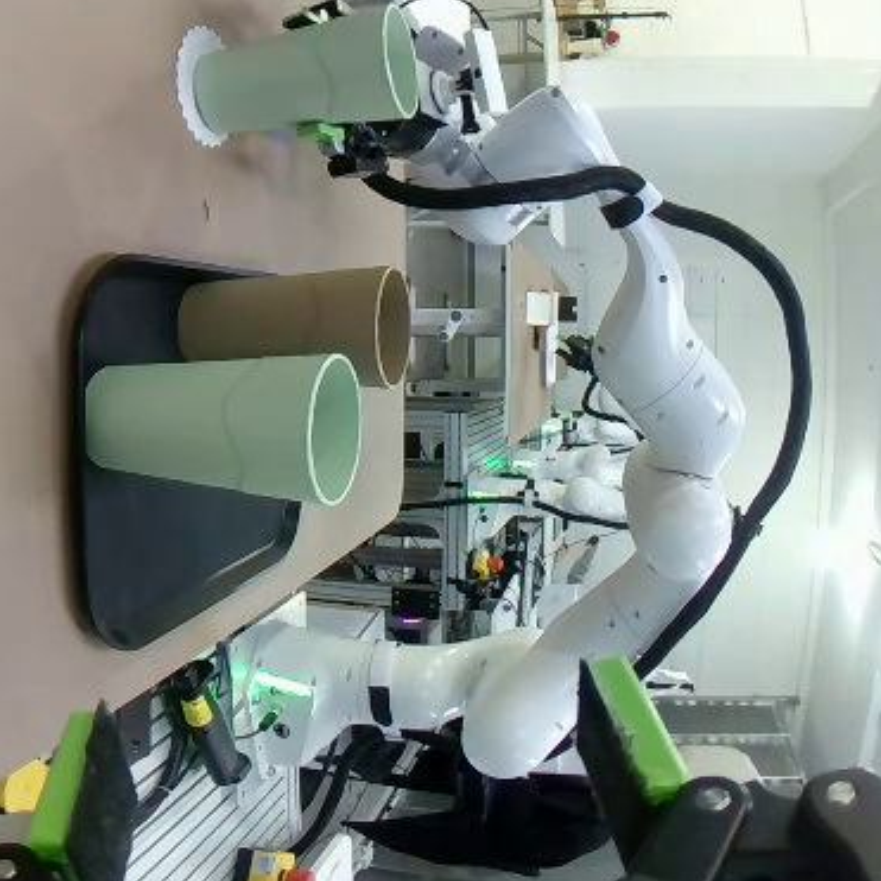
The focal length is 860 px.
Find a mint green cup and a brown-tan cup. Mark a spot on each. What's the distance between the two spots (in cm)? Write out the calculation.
Mint green cup: pixel (269, 428), depth ≈ 43.5 cm
Brown-tan cup: pixel (350, 312), depth ≈ 55.8 cm
Difference across the image ≈ 7.7 cm
Depth difference = 55.8 − 43.5 = 12.3 cm
Total distance = √(difference across the image² + depth difference²) = √(7.7² + 12.3²) = 14.5 cm
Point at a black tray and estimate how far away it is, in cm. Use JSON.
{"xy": [165, 547], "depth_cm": 60.6}
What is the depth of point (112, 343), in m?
0.531
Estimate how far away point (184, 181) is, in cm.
59.7
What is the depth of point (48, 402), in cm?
47.5
